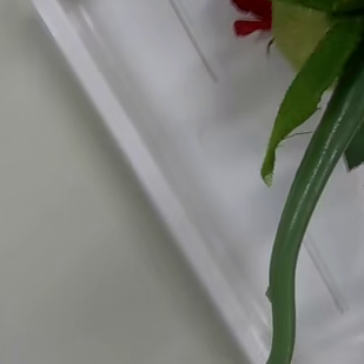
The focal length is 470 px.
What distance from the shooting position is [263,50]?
0.289 metres

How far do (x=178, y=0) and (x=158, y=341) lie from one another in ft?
0.741

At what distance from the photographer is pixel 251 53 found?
28.9 centimetres

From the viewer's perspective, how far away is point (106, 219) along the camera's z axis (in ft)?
1.031

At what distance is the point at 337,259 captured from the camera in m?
0.304

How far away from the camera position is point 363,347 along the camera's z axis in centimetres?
30.9

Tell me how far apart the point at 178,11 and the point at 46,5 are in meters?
0.077

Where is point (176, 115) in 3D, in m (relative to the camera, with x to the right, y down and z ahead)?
(-0.004, -0.040, 0.293)

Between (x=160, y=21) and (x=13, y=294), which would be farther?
(x=13, y=294)

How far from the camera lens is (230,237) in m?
0.302

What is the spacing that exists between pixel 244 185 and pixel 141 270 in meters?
0.092

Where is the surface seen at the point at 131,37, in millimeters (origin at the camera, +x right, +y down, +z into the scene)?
(-31, -87, 287)

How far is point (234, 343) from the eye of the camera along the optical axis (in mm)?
324

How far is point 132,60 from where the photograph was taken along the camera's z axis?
28.9 cm

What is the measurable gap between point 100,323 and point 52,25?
7.76 inches

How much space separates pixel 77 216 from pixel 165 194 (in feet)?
0.254

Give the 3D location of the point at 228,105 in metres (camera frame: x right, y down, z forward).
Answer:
(0.029, -0.047, 0.293)

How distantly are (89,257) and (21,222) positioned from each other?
0.169 feet

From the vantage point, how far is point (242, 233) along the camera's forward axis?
0.991 feet
